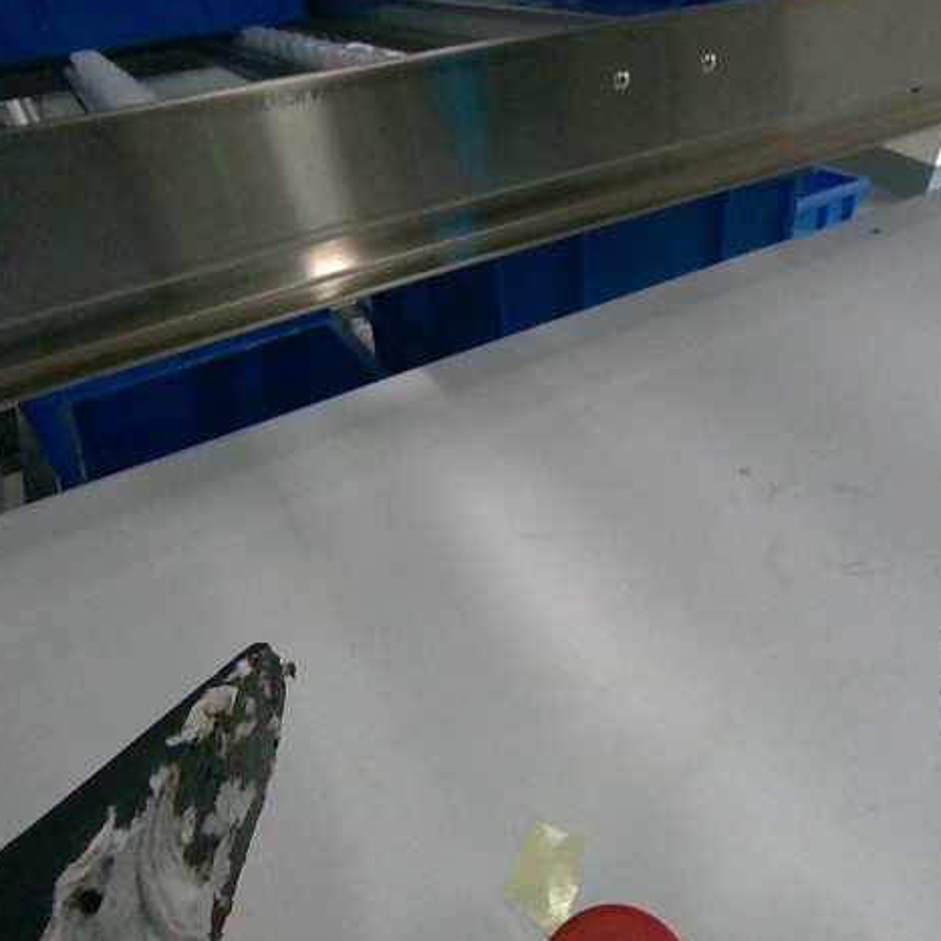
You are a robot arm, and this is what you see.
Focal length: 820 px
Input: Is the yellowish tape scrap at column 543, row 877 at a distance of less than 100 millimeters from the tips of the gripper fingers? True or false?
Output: false
